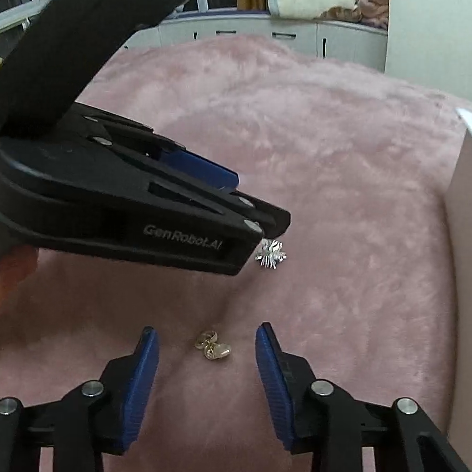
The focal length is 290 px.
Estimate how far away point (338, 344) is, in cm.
15.1
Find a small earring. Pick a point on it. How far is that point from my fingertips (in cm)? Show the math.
Where the fingertips would meet: pixel (210, 337), depth ~ 12.9 cm
Small earring: pixel (214, 349), depth ~ 16.0 cm
Ahead = object depth - fingertip depth = 16.0 - 12.9 = 3.1 cm
Right of the fingertips ~ 0.2 cm
Down from the fingertips ~ 1.6 cm
Straight-line distance = sqrt(ahead**2 + right**2 + down**2) = sqrt(3.1**2 + 0.2**2 + 1.6**2) = 3.5 cm
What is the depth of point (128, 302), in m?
0.178
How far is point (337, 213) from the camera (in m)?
0.210
